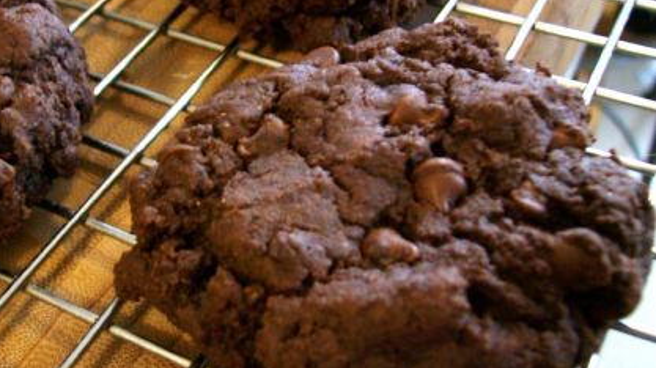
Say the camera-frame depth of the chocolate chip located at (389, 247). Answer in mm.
206 mm

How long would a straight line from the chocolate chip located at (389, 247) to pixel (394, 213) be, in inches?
0.3 in

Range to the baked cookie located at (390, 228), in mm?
211 mm

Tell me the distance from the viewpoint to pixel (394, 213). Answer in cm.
21.2 cm

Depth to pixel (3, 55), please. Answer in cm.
25.1 cm

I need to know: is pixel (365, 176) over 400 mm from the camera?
no

